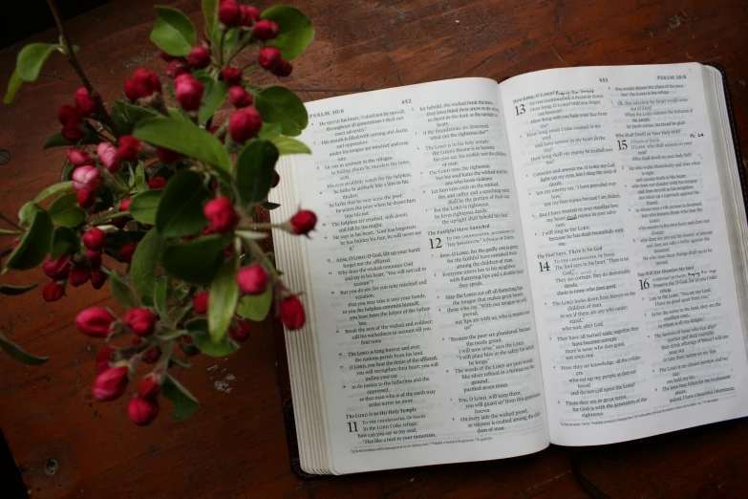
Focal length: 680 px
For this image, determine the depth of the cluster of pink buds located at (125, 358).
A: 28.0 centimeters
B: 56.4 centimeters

A

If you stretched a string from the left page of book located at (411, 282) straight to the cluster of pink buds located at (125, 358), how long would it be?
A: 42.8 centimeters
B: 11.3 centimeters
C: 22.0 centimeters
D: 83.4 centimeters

C

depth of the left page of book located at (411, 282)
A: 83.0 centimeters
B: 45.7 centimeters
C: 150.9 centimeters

B

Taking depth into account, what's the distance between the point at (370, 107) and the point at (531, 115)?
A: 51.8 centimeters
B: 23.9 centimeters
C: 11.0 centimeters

C

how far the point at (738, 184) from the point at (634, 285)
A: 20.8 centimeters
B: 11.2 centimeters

B

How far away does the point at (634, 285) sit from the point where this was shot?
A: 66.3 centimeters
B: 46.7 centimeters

B

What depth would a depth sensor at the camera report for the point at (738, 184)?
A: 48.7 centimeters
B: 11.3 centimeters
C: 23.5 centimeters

A

